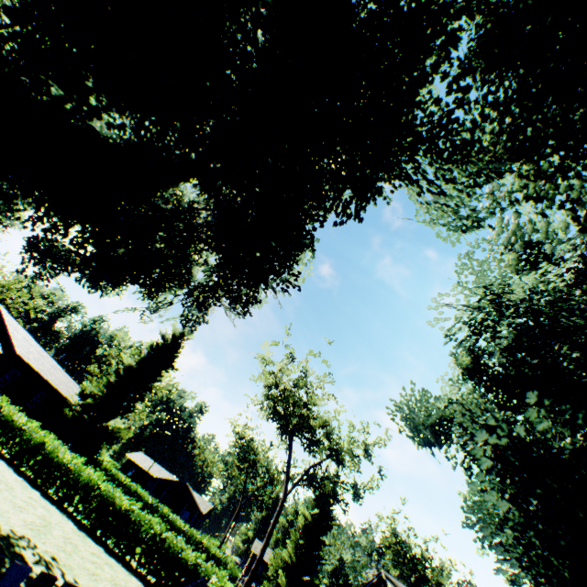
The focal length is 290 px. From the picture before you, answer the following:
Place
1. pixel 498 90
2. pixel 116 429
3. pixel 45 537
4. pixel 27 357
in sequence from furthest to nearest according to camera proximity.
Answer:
1. pixel 116 429
2. pixel 27 357
3. pixel 45 537
4. pixel 498 90

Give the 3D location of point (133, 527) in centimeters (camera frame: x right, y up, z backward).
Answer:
(-834, -1221, -1529)

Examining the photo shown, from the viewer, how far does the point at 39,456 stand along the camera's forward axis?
55.1 ft

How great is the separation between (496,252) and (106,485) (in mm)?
27572

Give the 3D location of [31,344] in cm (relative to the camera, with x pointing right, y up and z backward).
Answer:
(-2720, -529, -3048)

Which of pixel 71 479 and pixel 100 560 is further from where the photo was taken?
pixel 71 479

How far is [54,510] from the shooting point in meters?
14.0

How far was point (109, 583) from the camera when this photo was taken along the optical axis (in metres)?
10.7

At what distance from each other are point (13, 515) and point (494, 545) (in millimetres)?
23422

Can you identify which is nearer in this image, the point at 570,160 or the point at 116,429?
the point at 570,160

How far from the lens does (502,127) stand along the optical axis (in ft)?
38.6

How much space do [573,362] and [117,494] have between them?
24050mm

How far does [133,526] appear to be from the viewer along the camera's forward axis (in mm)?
15336

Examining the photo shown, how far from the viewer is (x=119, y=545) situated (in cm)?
1492

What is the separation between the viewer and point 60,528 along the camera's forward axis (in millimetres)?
12359

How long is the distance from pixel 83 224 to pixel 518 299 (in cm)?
2257

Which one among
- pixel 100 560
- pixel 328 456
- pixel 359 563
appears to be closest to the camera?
pixel 100 560

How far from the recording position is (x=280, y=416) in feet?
97.9

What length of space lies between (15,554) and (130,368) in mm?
33034

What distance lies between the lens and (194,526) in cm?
5856

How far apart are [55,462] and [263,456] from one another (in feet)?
165

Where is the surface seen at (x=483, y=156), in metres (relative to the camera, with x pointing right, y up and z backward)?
(7.56, 5.45, -11.66)

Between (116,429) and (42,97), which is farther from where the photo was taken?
(116,429)
